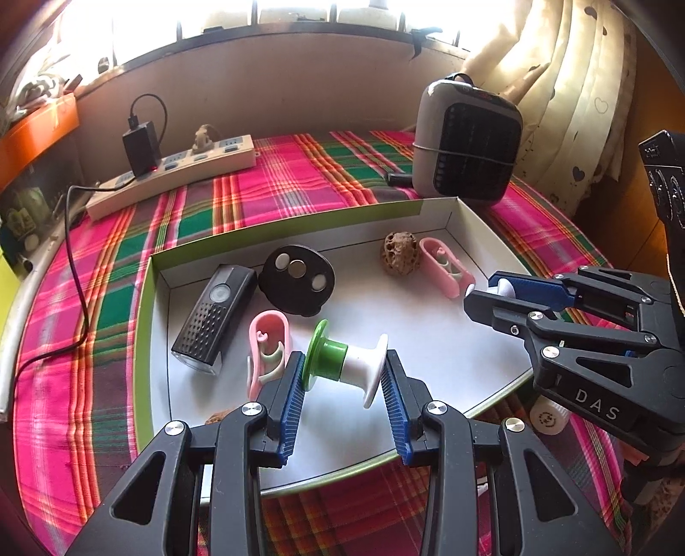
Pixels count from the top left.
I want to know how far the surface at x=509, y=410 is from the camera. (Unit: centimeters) Roughly 12.4 centimeters from the viewpoint.
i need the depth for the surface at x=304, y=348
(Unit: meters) I'd estimate 0.145 meters.
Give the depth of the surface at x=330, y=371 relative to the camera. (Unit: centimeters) Its depth is about 10.2 centimeters.
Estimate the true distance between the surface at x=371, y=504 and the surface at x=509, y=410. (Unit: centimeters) 9.7 centimeters or so.
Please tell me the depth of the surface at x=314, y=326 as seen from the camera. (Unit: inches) It's 6.1 inches away.
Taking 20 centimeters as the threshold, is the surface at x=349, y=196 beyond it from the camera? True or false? True
